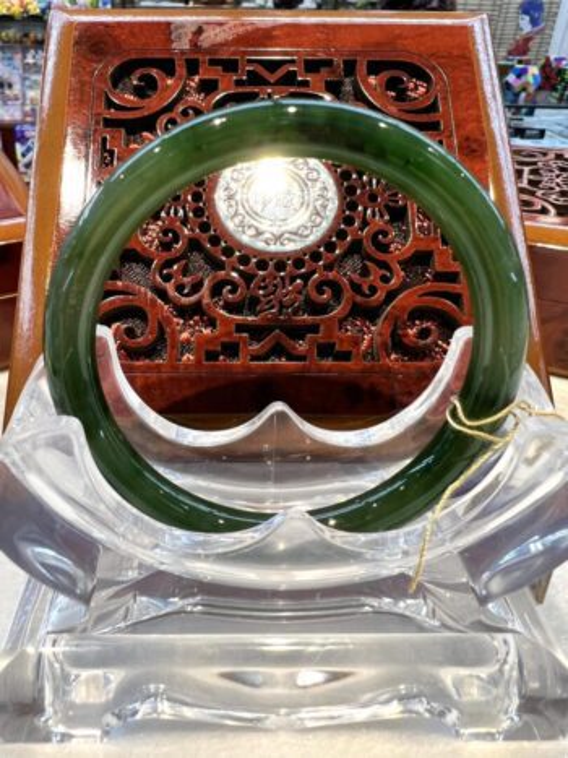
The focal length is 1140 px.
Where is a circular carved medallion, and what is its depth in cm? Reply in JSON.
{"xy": [276, 203], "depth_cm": 24.0}
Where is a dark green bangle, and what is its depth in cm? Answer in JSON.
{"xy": [288, 140], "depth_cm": 17.9}
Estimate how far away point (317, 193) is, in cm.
24.0
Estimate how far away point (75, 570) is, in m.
0.19
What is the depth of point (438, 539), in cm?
18.2
